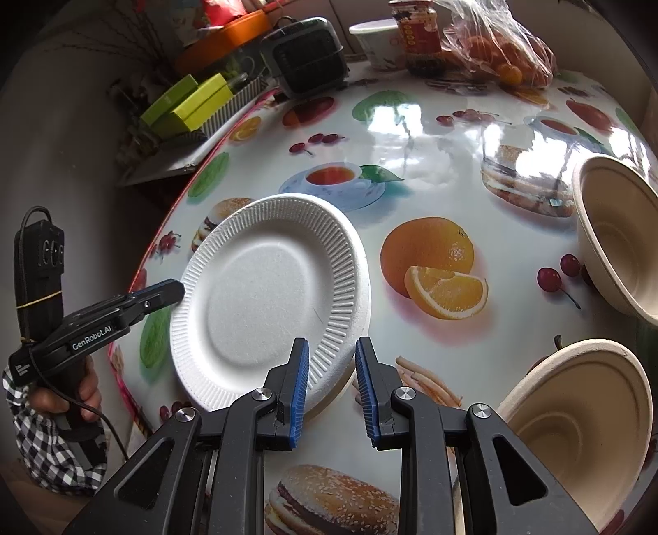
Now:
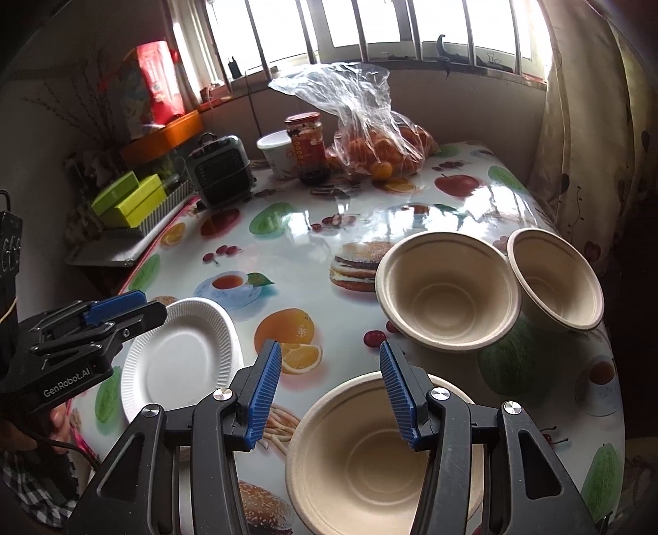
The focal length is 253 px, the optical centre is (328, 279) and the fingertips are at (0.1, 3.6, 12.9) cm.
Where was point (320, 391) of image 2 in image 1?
[484, 349]
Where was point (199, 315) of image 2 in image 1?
[295, 218]
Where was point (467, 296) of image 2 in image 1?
[630, 247]
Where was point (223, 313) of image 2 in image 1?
[338, 213]
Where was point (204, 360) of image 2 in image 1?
[302, 285]
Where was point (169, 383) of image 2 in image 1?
[242, 319]
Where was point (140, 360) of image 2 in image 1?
[199, 285]
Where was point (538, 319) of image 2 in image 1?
out of view
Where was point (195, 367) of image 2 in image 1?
[286, 295]
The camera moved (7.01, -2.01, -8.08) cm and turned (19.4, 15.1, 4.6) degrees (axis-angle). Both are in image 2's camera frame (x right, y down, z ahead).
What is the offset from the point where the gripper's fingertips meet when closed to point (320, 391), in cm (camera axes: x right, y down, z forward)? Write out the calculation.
In image 1: (484, 349)
Lens distortion: too large to triangulate
Estimated depth ~ 20.6 cm
Right of the camera ~ -0.7 cm
Down from the camera ~ 9.8 cm
Offset = (right, down, depth) - fingertips = (-0.7, 9.8, 20.6) - (0.1, 3.6, 12.9) = (-0.8, 6.2, 7.7) cm
Would closing now pinch that exact spot? no
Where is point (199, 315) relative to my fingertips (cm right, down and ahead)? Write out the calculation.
In image 1: (295, 218)
Lens distortion: too large to triangulate
Estimated depth ~ 25.6 cm
Right of the camera ~ -14.5 cm
Down from the camera ~ 4.1 cm
Offset = (right, down, depth) - fingertips = (-14.5, 4.1, 25.6) - (0.1, 3.6, 12.9) = (-14.6, 0.5, 12.7) cm
Would closing now pinch that exact spot? no
